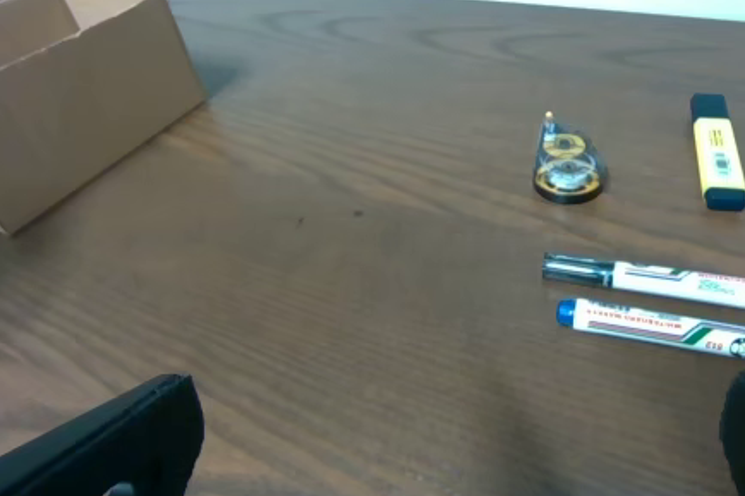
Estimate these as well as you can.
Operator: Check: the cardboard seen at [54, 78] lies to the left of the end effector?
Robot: Yes.
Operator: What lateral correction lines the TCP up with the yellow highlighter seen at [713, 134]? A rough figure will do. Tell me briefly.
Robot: Close to 17 centimetres right.
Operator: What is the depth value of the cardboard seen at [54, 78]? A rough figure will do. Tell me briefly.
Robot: About 38 centimetres.
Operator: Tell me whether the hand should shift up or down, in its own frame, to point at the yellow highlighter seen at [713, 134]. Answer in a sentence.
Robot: Go down.
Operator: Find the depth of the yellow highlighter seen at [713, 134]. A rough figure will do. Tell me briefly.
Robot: Estimated at 38 centimetres.
